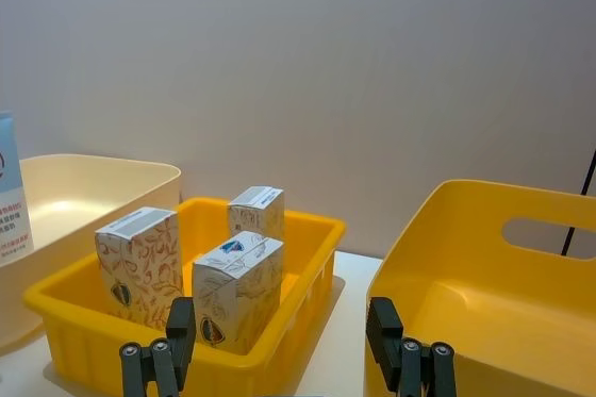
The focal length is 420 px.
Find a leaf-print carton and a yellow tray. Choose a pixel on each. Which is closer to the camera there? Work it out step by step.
Leaf-print carton: at (138, 246), depth ~ 30.7 cm
Yellow tray: at (512, 307), depth ~ 40.7 cm
Comparison: 30.7 < 40.7
Closer to the camera: leaf-print carton
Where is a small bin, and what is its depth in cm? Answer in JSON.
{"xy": [86, 336], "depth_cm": 26.8}
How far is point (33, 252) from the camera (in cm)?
32.7
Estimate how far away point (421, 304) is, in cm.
40.3
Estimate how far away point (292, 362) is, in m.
0.330
